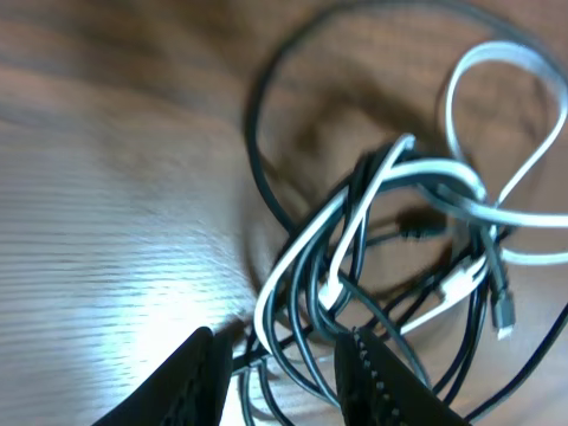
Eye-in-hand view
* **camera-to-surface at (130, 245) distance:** 168 millimeters
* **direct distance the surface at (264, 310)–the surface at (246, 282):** 28 millimeters
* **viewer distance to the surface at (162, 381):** 66 millimeters
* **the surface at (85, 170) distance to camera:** 154 millimeters
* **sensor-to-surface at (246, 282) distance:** 191 millimeters
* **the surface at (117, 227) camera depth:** 164 millimeters
